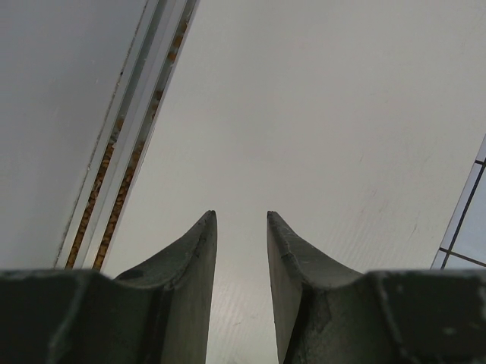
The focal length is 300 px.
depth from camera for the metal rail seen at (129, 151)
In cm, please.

28.3 centimeters

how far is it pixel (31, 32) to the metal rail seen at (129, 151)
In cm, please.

11.8 centimeters

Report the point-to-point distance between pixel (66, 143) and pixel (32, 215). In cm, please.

7.0 centimeters

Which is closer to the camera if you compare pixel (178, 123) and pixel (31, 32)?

pixel (31, 32)

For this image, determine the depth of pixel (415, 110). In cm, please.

25.4 centimeters

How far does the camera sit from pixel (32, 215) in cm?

25.7 centimeters

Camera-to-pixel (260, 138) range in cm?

25.8 centimeters

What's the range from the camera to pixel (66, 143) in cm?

26.3 centimeters

